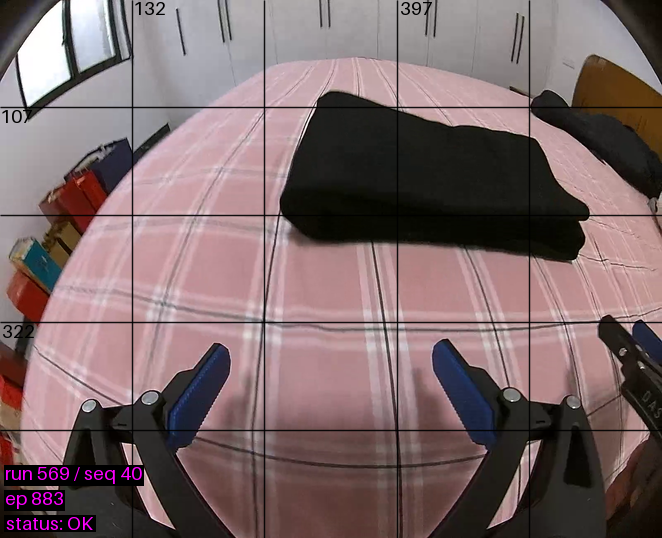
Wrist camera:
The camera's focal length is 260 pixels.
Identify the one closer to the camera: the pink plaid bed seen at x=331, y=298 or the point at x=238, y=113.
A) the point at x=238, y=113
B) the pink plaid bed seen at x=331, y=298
B) the pink plaid bed seen at x=331, y=298

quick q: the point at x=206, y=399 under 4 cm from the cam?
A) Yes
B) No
B) No

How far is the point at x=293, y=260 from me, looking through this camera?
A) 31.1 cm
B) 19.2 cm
B) 19.2 cm

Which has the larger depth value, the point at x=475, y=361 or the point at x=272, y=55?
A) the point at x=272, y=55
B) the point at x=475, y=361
A) the point at x=272, y=55

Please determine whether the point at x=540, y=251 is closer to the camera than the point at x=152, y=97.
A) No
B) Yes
B) Yes

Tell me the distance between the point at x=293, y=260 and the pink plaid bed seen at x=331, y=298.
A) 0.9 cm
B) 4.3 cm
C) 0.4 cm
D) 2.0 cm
B) 4.3 cm

